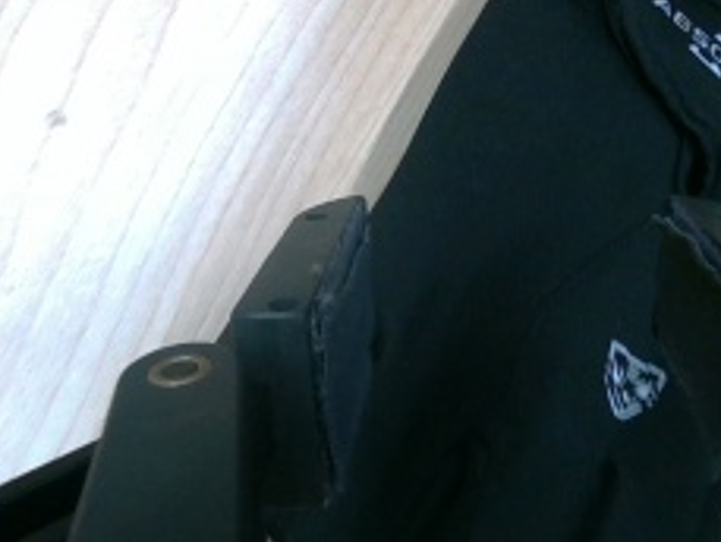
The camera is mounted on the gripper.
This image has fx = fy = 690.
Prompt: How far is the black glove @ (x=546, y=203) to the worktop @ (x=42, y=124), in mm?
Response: 120 mm.

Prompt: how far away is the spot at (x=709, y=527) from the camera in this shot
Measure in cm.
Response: 15.2 cm.

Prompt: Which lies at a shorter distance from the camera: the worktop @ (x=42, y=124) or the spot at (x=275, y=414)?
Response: The spot at (x=275, y=414).

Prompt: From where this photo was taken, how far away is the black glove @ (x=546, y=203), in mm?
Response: 163 mm.

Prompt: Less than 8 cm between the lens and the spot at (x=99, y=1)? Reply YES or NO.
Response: NO.

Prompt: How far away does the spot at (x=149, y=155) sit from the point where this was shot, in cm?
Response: 17.1 cm.

